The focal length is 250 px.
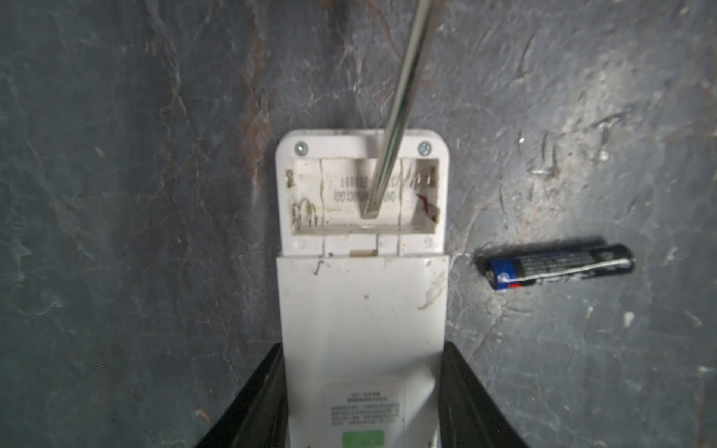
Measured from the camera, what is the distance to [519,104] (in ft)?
0.265

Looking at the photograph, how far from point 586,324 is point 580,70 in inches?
3.29

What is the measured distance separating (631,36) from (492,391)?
124 millimetres

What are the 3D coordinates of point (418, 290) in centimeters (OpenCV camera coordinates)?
(1.8, 2.2, 8.0)

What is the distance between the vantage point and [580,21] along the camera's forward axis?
0.075 meters

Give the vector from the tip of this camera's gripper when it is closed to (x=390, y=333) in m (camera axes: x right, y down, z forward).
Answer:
(0.010, -0.015, -0.011)

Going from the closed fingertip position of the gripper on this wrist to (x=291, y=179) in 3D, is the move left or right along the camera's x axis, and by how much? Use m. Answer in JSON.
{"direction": "left", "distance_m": 0.021}

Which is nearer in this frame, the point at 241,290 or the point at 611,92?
the point at 611,92

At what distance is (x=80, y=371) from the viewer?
125mm

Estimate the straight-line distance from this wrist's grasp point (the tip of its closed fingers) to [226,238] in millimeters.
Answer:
70

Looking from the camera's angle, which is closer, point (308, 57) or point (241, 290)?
point (308, 57)

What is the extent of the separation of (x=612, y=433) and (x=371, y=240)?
0.127 m

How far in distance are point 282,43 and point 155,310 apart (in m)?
0.119

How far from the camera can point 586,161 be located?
0.270ft

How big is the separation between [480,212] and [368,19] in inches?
2.79

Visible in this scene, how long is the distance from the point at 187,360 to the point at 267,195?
0.283 ft

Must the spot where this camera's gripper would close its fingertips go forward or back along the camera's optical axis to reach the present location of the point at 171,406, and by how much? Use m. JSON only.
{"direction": "forward", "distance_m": 0.030}

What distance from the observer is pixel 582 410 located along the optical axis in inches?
4.00

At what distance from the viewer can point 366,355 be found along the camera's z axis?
0.275 feet

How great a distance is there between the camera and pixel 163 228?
0.339 ft

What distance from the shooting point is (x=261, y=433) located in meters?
0.068

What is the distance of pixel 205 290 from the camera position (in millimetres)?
108

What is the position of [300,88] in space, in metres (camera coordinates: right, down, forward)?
(-0.022, -0.042, 0.087)

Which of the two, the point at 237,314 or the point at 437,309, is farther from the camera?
the point at 237,314

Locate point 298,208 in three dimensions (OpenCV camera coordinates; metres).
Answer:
(-0.021, -0.003, 0.081)
